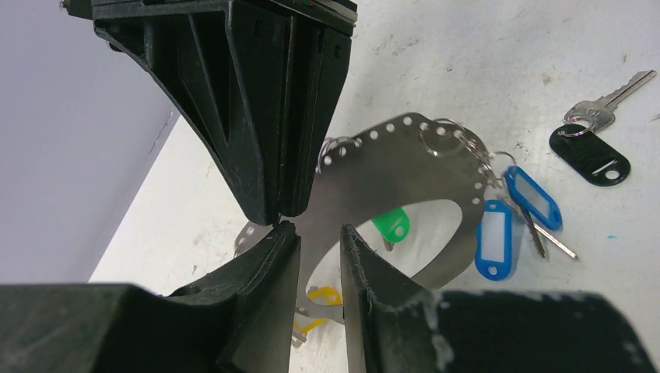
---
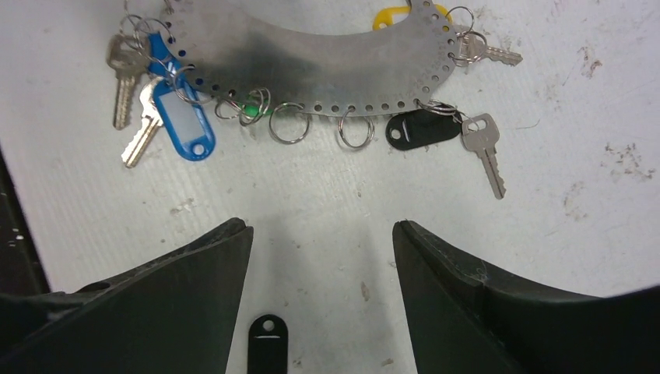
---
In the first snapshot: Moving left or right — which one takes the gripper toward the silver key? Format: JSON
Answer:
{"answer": "right"}
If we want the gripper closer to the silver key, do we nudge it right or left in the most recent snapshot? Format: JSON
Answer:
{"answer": "right"}
